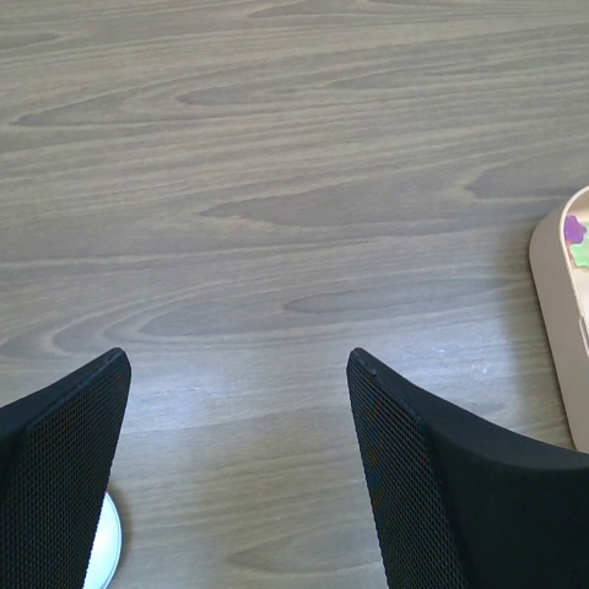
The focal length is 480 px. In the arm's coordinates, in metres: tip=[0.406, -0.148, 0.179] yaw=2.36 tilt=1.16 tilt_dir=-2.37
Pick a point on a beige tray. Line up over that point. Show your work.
Beige tray: pixel (569, 301)
Spot straight below the gripper: (242, 401)
Error right in the image ≈ 0.193 m
Error up in the image ≈ 0.054 m
Image right, in the arm's axes = (cos(yaw), sin(yaw)) = (cos(2.36), sin(2.36)) = (-0.710, 0.704)
Image up, in the arm's axes = (-sin(yaw), cos(yaw)) = (-0.704, -0.710)
Move = error right * image right + error up * image up = 0.193 * (-0.710, 0.704) + 0.054 * (-0.704, -0.710) = (-0.175, 0.098) m
Goal = tip + move = (0.406, -0.148) + (-0.175, 0.098) = (0.231, -0.050) m
Length of the move = sqrt((-0.175)^2 + 0.098^2) = 0.201 m
Lined up already (within 0.02 m)? 0.201 >= 0.02, so no
